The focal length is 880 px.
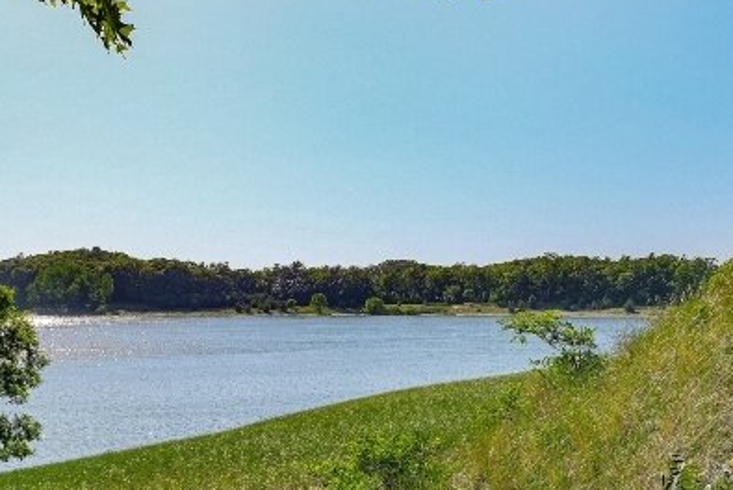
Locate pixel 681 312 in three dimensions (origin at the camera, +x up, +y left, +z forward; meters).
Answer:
(-0.84, -4.01, 11.72)

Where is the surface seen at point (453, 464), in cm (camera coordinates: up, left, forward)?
(-274, -107, 1138)

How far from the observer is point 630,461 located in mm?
7218

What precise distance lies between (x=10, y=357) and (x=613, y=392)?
1503 cm

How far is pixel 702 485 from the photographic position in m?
6.00

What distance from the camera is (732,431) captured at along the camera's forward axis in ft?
22.6

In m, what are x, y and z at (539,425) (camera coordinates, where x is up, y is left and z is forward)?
(-2.07, -1.97, 10.55)

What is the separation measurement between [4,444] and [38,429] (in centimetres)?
84

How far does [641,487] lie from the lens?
21.7ft

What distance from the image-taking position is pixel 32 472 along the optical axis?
2695 centimetres

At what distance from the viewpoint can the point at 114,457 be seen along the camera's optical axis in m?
27.9

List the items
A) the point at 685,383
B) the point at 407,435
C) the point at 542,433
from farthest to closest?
the point at 407,435 > the point at 542,433 > the point at 685,383

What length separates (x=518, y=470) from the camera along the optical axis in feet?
28.5

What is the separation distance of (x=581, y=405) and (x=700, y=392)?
8.52 ft

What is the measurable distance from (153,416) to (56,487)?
16.1m

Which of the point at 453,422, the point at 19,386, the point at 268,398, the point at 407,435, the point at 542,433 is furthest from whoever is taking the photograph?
the point at 268,398

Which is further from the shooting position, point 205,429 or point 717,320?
point 205,429

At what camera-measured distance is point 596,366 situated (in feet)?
47.7

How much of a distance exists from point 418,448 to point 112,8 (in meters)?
9.13

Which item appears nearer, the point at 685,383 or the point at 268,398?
the point at 685,383

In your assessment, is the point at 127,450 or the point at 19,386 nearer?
the point at 19,386

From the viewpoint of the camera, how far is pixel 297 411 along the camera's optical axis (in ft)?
130

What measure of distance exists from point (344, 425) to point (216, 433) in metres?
4.88
